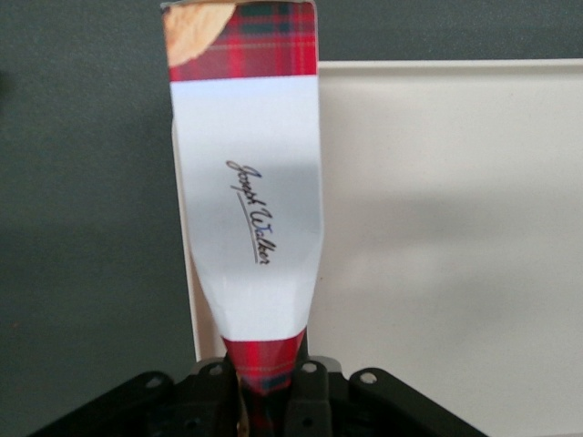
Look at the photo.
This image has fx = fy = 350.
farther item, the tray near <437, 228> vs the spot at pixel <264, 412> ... tray near <437, 228>
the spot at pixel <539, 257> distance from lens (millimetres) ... 218
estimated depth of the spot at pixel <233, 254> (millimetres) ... 99
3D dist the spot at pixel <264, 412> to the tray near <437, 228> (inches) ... 5.8
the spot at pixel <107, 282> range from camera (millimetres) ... 200
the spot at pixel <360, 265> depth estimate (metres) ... 0.209
